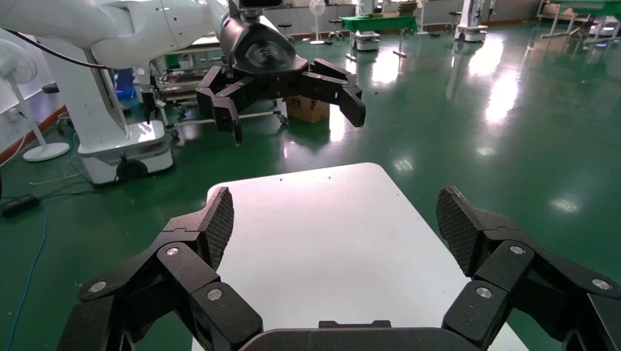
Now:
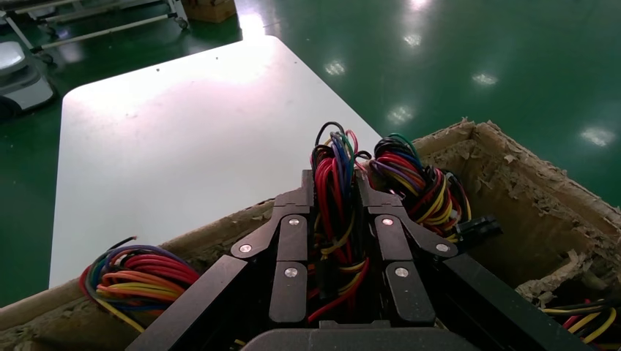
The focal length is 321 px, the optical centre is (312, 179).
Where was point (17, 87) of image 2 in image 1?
[152, 155]
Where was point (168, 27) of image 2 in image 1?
[271, 121]
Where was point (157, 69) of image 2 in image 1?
[281, 178]
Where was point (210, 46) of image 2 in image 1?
[304, 143]
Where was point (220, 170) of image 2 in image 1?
[331, 287]
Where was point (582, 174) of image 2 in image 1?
out of view
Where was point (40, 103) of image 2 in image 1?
[162, 169]
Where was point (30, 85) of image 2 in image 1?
[160, 155]
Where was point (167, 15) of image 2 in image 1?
[272, 112]
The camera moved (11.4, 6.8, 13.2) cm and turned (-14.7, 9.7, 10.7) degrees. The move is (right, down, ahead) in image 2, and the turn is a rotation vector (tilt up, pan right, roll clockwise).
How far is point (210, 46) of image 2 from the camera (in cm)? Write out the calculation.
In image 1: (304, 143)
Lens distortion: small
With the camera's turn undone = (304, 143) rotated by (14.7, -9.7, -10.7) degrees = (231, 61)
Parallax in x = 231 - 210 = 21 px
Pixels from centre = 231 - 312 = -81 px
Depth = (focal length * move right - pixels from centre * move ahead) / parallax = (321 * 11.4 - (-81) * 13.2) / 21 = (3659.4 - (-1069.2)) / 21 = 4728.6 / 21 = 225.2 cm
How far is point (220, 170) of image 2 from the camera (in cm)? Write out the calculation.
In image 1: (331, 287)
Lens distortion: small
With the camera's turn undone = (331, 287) rotated by (14.7, -9.7, -10.7) degrees = (288, 201)
Parallax in x = 288 - 220 = 68 px
Pixels from centre = 288 - 312 = -24 px
Depth = (focal length * move right - pixels from centre * move ahead) / parallax = (321 * 11.4 - (-24) * 13.2) / 68 = (3659.4 - (-316.8)) / 68 = 3976.2 / 68 = 58.5 cm
